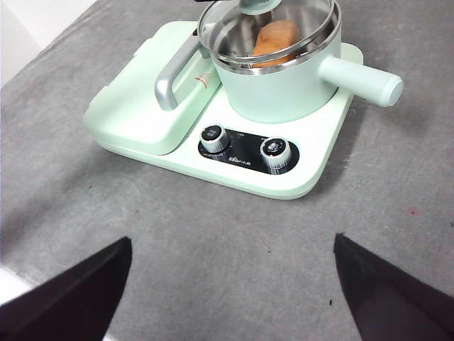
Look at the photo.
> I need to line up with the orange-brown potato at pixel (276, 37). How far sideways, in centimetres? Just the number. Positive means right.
5.1
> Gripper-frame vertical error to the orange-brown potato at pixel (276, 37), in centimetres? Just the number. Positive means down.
-8.0
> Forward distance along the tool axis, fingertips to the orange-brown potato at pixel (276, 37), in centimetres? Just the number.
30.0
